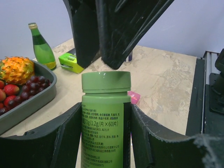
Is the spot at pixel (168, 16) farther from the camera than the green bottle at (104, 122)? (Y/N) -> Y
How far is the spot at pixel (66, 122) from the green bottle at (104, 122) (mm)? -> ~32 mm
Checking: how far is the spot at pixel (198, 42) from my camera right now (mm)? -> ~639 mm
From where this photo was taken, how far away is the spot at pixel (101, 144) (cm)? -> ~11.2 cm
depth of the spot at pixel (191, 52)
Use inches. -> ~26.8 in
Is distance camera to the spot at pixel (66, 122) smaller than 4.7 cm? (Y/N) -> N
